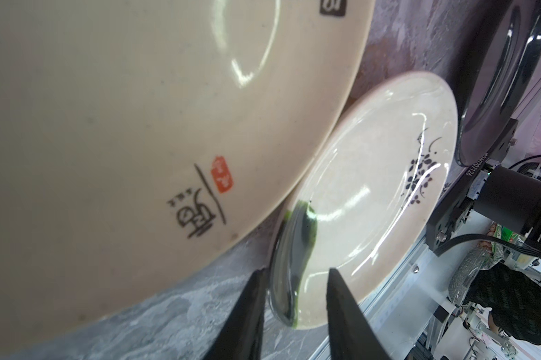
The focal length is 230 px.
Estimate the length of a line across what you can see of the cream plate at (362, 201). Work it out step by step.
Real size ≈ 14.2 cm
Edge pixels: (284, 322), (443, 80)
Size in the image = √((443 - 284)² + (322 - 80)²) = 290 px
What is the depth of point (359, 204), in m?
0.149
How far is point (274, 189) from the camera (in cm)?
8.2
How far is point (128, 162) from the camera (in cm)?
6.3
